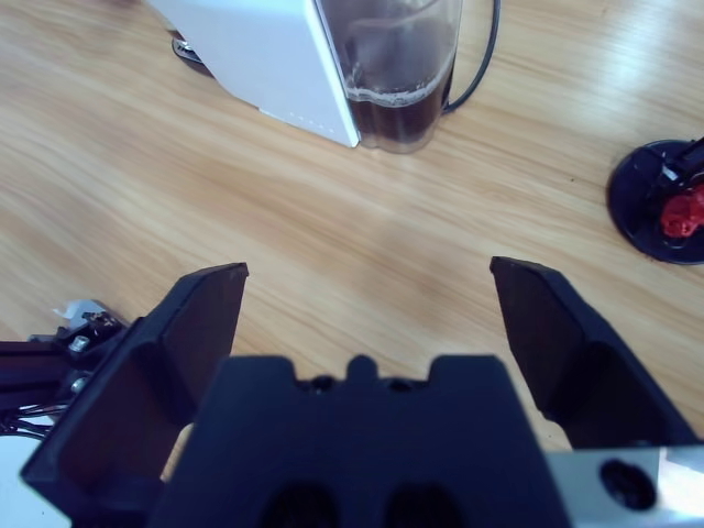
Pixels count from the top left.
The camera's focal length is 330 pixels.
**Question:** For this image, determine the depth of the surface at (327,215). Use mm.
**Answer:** Close to 326 mm.

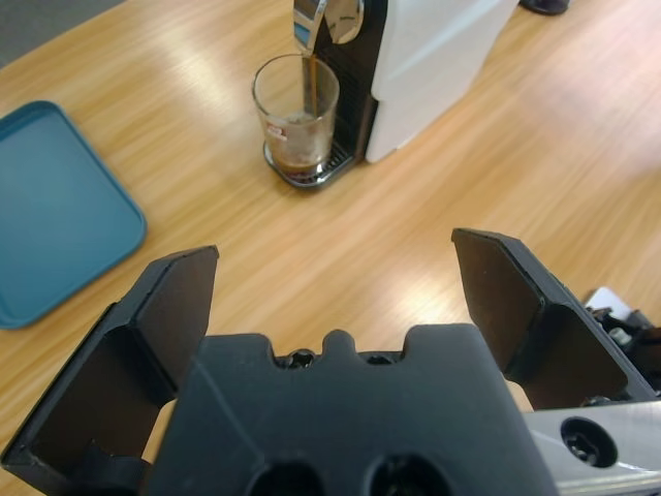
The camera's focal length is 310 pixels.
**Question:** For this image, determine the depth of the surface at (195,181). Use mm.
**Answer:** Close to 338 mm.

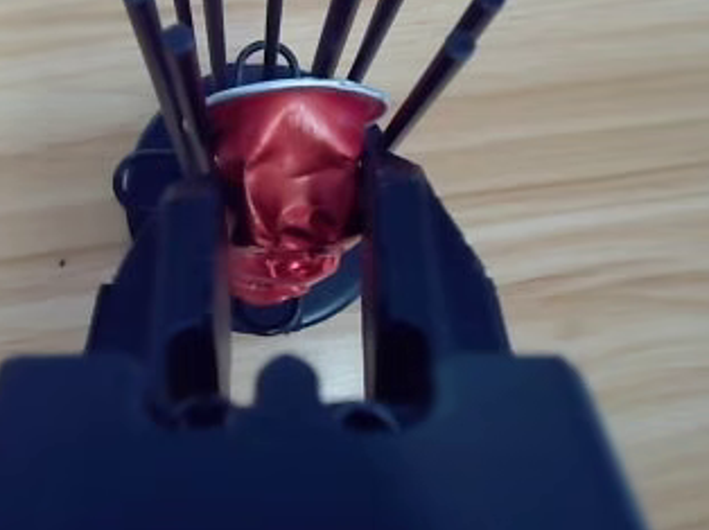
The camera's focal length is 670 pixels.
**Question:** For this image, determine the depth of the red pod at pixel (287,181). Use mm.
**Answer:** Close to 116 mm.

